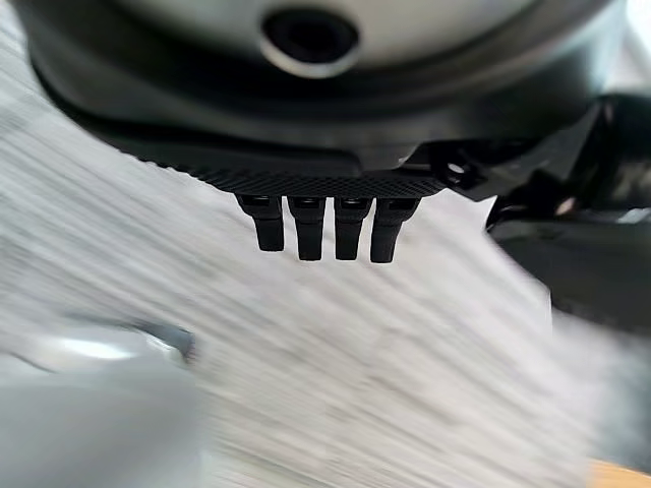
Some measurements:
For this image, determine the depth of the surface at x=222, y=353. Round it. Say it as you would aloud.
sixty-one centimetres

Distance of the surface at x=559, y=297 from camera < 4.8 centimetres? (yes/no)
no

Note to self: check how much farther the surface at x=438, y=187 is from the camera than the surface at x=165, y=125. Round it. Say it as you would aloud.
three centimetres

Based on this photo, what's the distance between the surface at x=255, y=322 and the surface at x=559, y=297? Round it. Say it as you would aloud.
sixty-two centimetres

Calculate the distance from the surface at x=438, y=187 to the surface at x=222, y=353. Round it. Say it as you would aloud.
sixty-three centimetres

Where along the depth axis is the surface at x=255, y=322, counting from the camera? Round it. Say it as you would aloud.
sixty-four centimetres

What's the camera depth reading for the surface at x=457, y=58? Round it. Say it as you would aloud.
five centimetres

